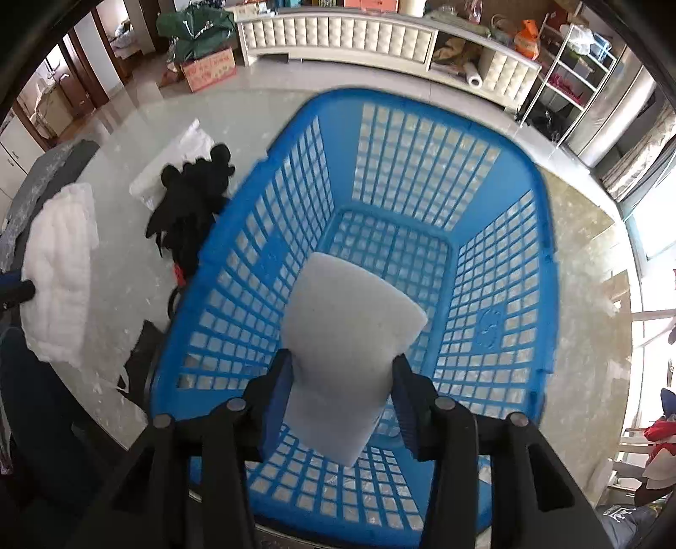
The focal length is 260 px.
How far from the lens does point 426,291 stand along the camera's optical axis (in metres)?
0.235

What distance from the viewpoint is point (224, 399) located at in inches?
5.44

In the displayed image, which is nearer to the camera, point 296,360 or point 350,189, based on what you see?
point 296,360

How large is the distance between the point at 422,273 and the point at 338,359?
162 millimetres

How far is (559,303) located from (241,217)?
0.170 m

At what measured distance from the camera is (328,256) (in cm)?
11.5

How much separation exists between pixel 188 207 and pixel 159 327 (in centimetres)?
12.8

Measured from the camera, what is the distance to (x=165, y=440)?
0.053m

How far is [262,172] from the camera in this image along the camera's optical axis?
0.123 metres

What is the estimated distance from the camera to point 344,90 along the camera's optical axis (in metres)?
0.148

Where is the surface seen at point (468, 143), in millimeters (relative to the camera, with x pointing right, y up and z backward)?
(96, 107, -155)

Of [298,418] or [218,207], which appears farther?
[218,207]

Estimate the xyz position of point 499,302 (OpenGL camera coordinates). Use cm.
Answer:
(10.8, -1.1, -15.4)

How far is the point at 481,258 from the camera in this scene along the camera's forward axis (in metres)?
0.194

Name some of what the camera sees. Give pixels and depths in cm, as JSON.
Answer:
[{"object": "open blue plastic basket", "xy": [422, 178], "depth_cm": 20.4}, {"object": "white foam sponge", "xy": [347, 328], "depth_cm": 10.5}]

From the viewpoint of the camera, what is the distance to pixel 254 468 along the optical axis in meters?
0.101

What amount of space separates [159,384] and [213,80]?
1712mm

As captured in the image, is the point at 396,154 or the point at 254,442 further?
the point at 396,154
